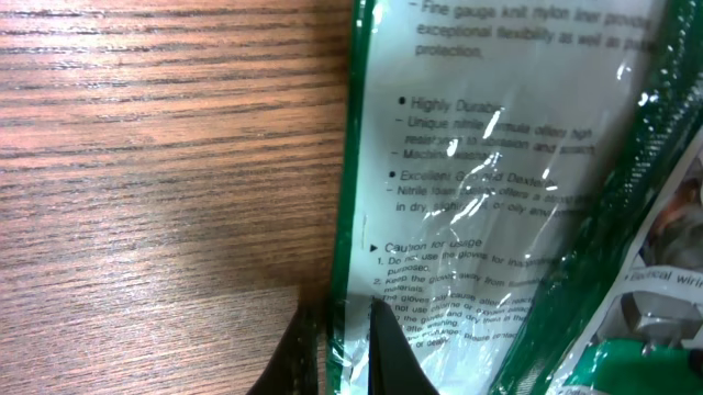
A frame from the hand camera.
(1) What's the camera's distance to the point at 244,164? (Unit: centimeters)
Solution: 7.7 cm
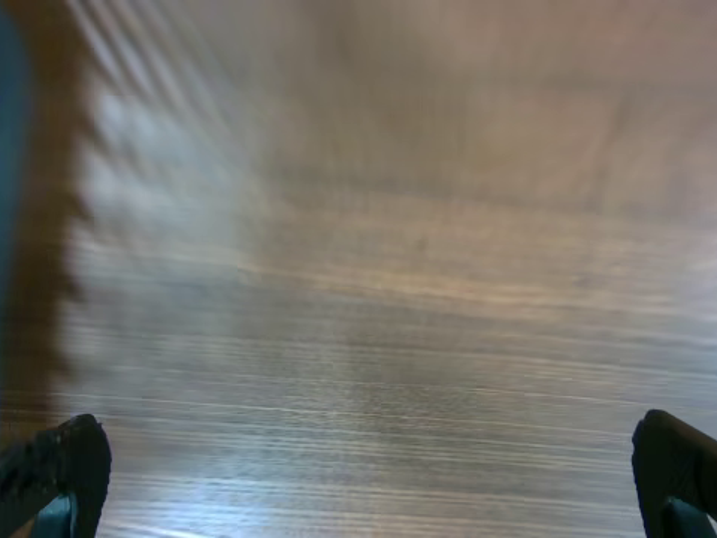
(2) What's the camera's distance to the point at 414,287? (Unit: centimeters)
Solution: 21.9 cm
